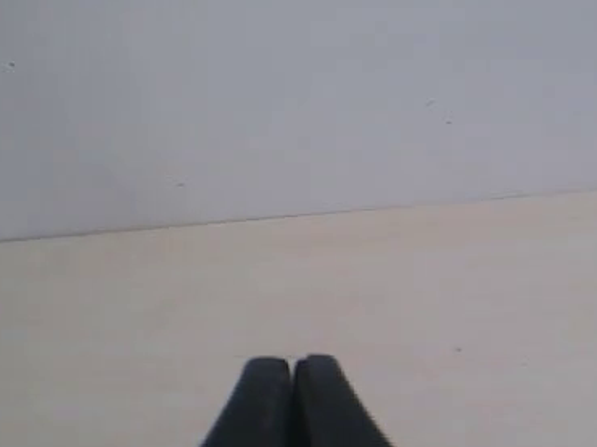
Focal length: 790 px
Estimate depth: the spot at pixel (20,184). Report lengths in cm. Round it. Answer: 63 cm.
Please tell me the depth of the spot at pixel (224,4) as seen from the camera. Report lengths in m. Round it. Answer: The camera is 0.52 m from the spot at pixel (224,4).
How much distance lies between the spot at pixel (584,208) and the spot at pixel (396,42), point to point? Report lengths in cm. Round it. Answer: Looks like 21 cm.
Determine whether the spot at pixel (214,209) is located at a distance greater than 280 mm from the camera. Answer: Yes
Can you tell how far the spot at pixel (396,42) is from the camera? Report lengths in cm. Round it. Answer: Estimated at 54 cm.
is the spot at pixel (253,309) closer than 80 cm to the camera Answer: Yes
